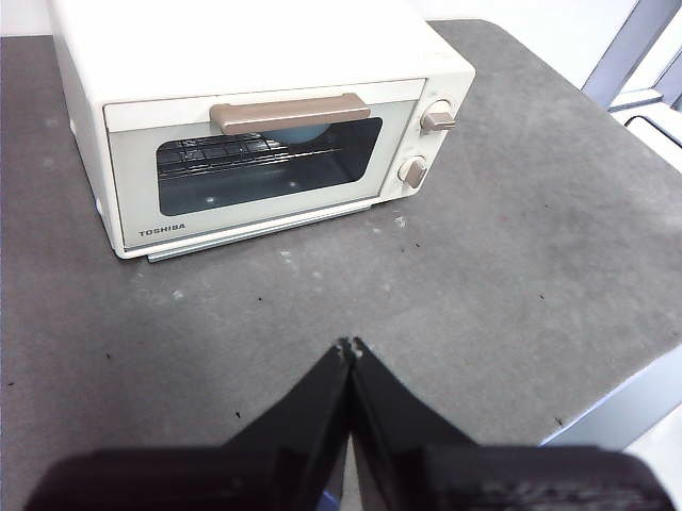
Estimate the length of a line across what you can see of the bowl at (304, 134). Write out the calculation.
True span ≈ 5.5 cm
Edges: (269, 138), (323, 132)
Span in pixels = sqrt((323 - 269)^2 + (138 - 132)^2) = 54 px
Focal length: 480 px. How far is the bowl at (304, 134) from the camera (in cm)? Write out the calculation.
Depth = focal length * true span / span in pixels = 480 * 5.5 / 54 = 48.9 cm
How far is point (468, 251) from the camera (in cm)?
62.2
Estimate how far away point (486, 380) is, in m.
0.506
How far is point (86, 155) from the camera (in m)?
0.466
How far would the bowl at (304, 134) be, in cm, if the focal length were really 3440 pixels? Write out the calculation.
Depth = focal length * true span / span in pixels = 3440 * 5.5 / 54 = 350.4 cm
